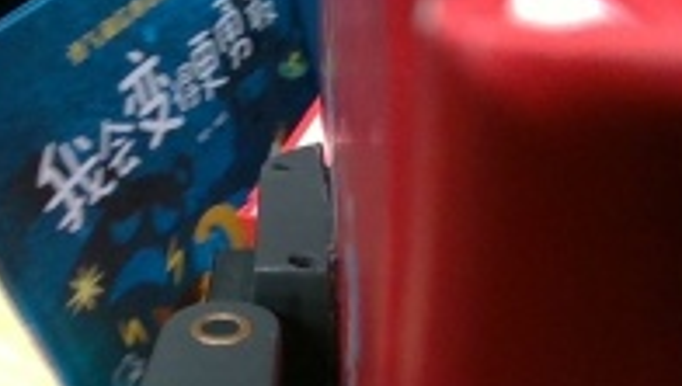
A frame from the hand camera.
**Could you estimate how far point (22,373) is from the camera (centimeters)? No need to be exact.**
49

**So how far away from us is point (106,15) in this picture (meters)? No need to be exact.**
0.28

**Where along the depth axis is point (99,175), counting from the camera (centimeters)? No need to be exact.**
28

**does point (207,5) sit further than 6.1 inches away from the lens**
yes

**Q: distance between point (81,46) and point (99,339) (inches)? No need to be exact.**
4

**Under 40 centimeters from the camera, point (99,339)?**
yes

